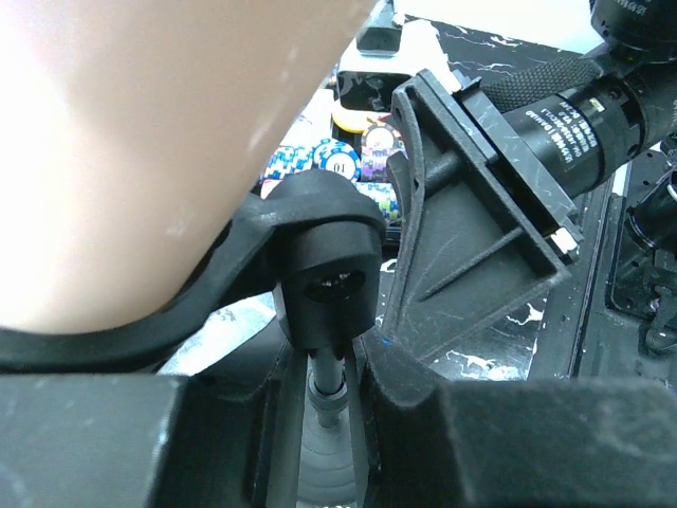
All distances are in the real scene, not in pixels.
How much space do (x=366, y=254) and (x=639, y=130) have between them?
180mm

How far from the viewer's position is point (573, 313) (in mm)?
359

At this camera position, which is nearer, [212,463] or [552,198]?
[212,463]

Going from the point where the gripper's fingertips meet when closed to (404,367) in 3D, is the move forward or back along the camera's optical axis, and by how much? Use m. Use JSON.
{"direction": "back", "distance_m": 0.067}

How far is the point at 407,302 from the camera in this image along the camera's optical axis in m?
0.168

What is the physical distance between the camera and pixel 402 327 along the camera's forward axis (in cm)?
16.7

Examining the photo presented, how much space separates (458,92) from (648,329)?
0.302 meters

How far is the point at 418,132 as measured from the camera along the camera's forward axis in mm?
167

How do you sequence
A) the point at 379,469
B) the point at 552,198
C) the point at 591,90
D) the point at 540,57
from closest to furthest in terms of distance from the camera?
the point at 379,469, the point at 552,198, the point at 591,90, the point at 540,57

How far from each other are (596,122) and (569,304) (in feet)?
0.756

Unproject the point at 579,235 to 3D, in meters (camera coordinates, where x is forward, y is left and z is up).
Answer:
(0.161, -0.097, 0.009)

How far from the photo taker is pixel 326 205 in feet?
0.247

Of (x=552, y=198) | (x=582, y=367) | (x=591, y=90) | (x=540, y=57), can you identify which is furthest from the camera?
(x=540, y=57)

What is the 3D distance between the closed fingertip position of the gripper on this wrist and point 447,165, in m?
0.076

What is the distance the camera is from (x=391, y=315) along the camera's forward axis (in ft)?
0.550

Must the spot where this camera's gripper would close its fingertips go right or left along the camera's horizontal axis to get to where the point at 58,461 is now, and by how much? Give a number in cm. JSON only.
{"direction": "left", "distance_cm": 1.8}

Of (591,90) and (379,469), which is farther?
(591,90)

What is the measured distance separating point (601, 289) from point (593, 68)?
9.65 inches

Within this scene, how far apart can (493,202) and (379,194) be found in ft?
0.675

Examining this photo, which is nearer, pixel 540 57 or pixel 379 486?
pixel 379 486

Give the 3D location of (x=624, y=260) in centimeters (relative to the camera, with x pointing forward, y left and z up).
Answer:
(37.3, -26.8, -0.3)

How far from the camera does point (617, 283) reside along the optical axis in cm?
36.4

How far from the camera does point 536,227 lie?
0.166m

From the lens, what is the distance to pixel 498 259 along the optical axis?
167 millimetres

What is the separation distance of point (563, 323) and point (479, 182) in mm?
253

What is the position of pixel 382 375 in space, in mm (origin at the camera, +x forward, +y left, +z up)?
(77, -10, -22)

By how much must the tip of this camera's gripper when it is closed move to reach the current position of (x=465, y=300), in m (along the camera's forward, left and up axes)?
(0.017, -0.056, 0.001)
